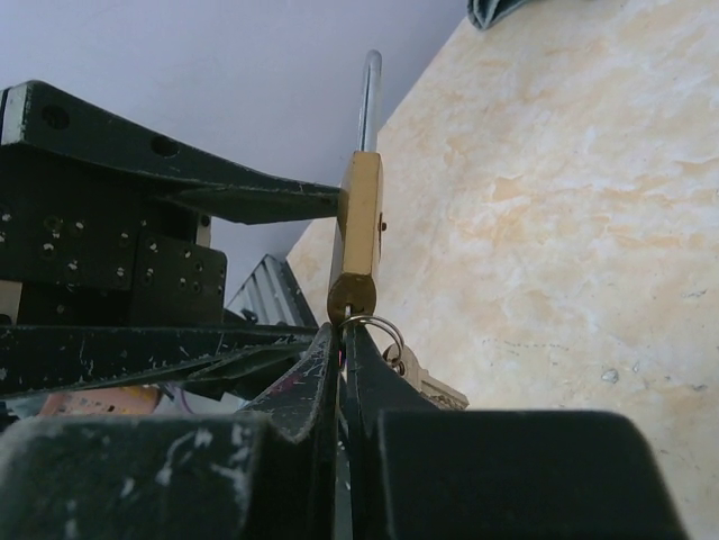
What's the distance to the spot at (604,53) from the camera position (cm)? 39.1 centimetres
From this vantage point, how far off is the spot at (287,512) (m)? 0.040 metres
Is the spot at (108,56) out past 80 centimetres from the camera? Nope
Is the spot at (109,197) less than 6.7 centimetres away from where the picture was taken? Nope
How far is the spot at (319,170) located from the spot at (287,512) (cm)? 72.9 centimetres
